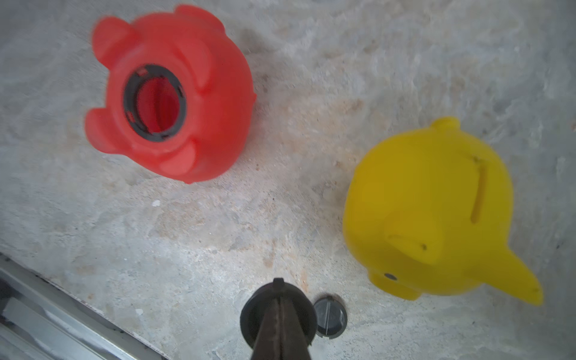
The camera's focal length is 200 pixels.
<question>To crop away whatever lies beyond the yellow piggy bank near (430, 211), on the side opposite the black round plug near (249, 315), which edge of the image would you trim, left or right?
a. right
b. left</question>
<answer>a</answer>
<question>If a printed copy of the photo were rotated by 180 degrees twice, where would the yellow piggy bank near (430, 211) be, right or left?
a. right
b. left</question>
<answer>a</answer>
